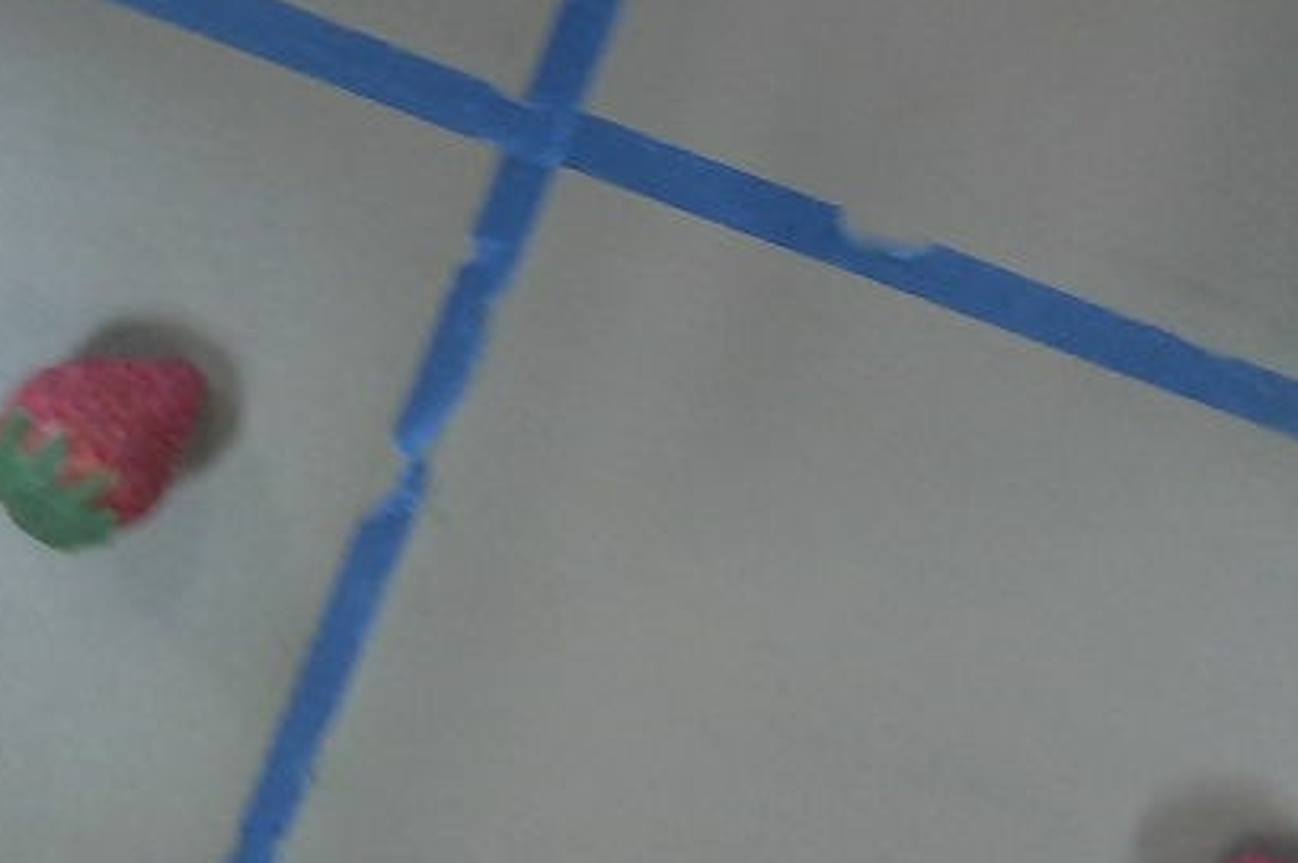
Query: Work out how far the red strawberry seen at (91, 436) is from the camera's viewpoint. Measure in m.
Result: 0.240 metres.
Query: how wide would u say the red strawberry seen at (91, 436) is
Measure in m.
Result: 0.038 metres.
